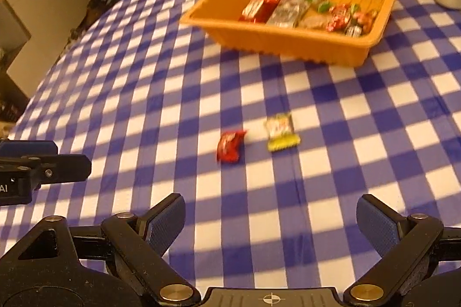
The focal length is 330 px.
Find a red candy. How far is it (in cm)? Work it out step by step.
Location: (227, 149)
Edge pixels: (225, 161), (233, 131)
Size in the image = √((233 − 225)² + (161 − 131)²) = 31 px
Actual size ≈ 3.3 cm
Distance = focal length × actual size ÷ size in the image = 330 × 3.3 ÷ 31 = 35.1 cm
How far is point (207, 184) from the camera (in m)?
0.32
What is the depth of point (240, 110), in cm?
37.5
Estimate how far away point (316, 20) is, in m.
0.42
